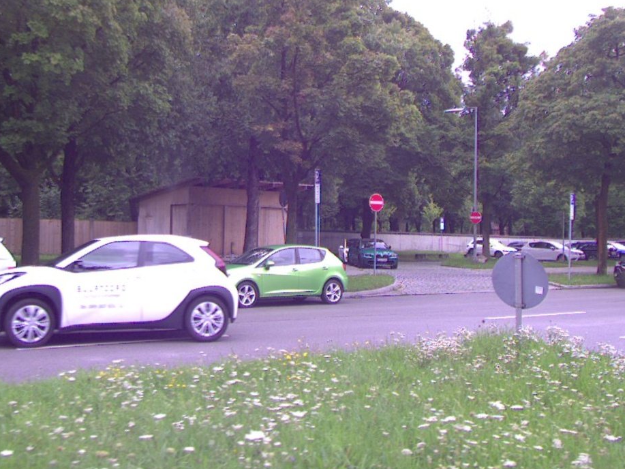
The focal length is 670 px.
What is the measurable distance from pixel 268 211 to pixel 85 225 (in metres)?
9.77

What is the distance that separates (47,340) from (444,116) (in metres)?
39.9

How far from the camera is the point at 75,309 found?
8.94 m

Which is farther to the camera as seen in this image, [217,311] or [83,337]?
[217,311]

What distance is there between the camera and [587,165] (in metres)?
29.0

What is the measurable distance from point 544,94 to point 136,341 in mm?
25518

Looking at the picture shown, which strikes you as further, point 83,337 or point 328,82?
point 328,82

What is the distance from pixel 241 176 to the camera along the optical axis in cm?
2947

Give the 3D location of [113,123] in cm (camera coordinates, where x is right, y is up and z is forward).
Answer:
(-606, 323, 1987)

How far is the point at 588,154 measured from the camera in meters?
28.6

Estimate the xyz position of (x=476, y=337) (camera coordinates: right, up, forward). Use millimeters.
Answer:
(1642, -1006, 6984)

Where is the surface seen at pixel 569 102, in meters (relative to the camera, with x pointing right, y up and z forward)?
(10.12, 5.05, 27.64)

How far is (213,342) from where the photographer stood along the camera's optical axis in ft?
30.2

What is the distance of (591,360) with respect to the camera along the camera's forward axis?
6.34 m

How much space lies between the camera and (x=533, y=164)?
3021 cm

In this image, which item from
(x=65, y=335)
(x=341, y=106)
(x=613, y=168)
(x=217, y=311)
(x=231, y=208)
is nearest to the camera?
(x=65, y=335)

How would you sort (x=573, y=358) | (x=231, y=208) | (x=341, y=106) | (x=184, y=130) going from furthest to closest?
(x=231, y=208) → (x=184, y=130) → (x=341, y=106) → (x=573, y=358)

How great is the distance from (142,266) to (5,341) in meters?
2.05

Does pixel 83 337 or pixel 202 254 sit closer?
pixel 83 337

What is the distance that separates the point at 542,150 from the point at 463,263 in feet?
21.8

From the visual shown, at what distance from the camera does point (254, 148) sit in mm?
27953

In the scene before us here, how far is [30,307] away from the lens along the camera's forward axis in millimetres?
8832

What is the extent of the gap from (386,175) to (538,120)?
1540 cm
